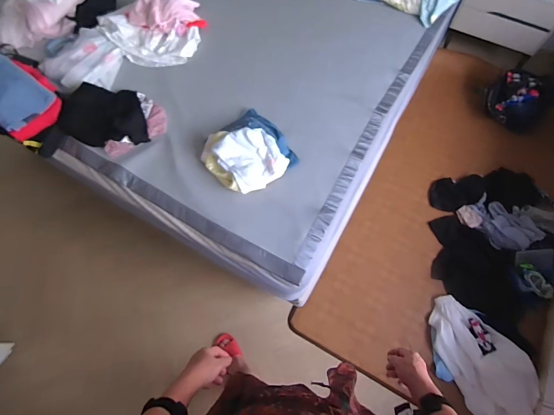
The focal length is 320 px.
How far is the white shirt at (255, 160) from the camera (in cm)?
112.6
